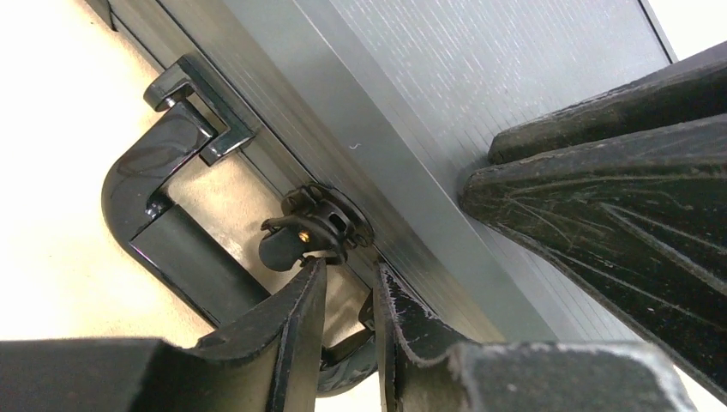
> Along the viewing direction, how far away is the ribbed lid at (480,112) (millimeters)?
Maybe 123mm.
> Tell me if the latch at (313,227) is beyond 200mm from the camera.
Nope
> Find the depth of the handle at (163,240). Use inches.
Its depth is about 5.6in.
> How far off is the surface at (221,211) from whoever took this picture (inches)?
I'd say 6.7in.
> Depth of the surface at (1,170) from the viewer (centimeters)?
The surface at (1,170) sits about 13.6cm away.
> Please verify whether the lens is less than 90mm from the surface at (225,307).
Nope
